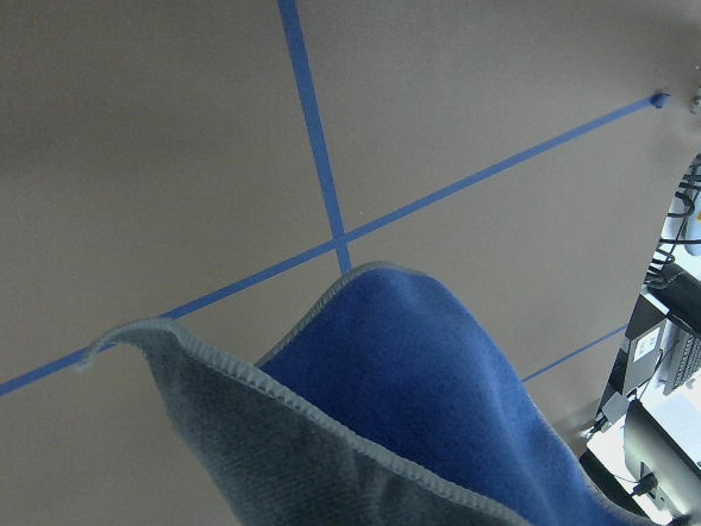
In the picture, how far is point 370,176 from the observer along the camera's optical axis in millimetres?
410

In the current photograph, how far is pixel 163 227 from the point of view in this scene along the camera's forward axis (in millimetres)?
359

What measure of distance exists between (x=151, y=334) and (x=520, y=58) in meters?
0.342

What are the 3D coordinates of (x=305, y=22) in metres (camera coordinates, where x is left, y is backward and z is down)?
(0.026, -0.316, -0.137)

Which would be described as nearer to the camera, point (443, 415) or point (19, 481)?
point (443, 415)

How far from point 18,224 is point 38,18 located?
0.116 metres

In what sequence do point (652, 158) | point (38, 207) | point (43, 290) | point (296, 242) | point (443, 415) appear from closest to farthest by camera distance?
point (443, 415) → point (38, 207) → point (43, 290) → point (296, 242) → point (652, 158)

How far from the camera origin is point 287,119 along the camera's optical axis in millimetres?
350

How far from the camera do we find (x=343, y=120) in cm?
36.9

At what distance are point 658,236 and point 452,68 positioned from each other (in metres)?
0.434

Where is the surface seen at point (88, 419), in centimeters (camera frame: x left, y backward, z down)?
(20.6, -43.7, 12.3)

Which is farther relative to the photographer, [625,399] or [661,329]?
[625,399]

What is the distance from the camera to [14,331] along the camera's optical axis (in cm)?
35.8

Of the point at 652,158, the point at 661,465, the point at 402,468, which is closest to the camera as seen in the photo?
the point at 402,468

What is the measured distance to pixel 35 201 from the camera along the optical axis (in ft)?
1.024

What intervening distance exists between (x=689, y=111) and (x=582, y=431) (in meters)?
0.683

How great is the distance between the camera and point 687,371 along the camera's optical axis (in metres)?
1.327

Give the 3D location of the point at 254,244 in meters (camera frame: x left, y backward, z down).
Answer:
(0.070, -0.401, -0.013)

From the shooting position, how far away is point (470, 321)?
20.5 cm

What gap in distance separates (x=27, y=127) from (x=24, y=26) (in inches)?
2.01

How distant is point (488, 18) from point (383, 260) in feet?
0.664

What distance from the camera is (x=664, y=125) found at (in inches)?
21.01

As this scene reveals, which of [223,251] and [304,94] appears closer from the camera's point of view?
[304,94]
